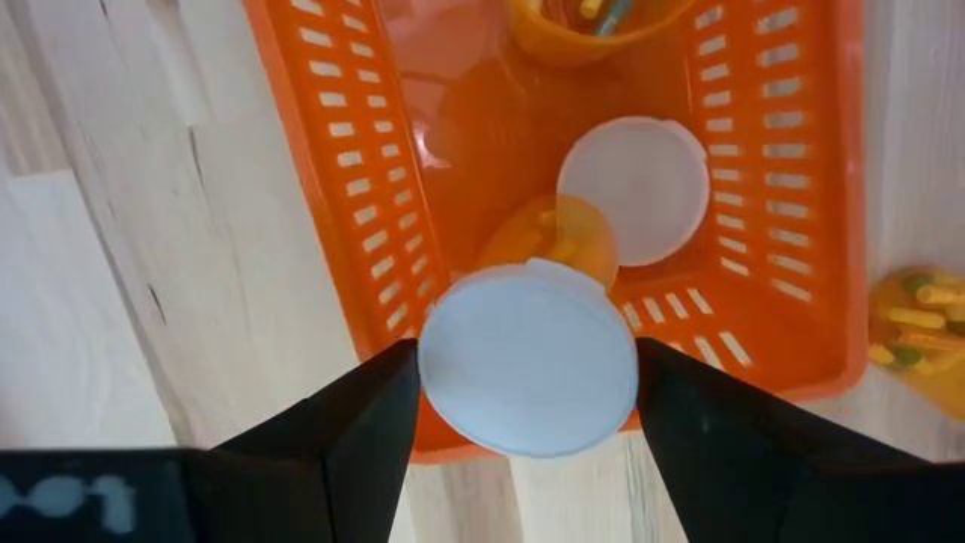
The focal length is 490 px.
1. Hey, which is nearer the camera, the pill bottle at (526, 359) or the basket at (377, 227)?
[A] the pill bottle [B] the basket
[A]
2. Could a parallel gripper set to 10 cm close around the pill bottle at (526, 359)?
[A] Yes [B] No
[A]
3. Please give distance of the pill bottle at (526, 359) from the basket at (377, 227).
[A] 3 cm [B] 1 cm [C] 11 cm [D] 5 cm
[D]
